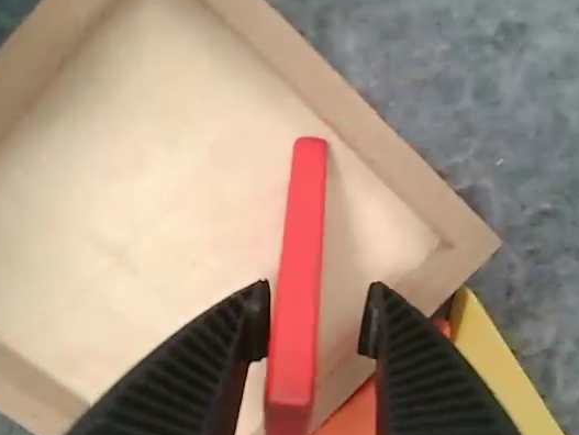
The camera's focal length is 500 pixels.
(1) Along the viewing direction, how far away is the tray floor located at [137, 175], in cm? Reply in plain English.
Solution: 13.5cm from the camera.
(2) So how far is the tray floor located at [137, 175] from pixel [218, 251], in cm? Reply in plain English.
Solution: The distance is about 3.0cm.
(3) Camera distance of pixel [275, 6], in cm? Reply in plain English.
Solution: Looks like 13.0cm.
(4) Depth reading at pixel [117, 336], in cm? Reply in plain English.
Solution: I'd say 13.9cm.
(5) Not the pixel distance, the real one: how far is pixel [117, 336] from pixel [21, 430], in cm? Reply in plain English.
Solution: Looks like 4.2cm.
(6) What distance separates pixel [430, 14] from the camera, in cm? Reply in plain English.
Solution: Approximately 13.5cm.
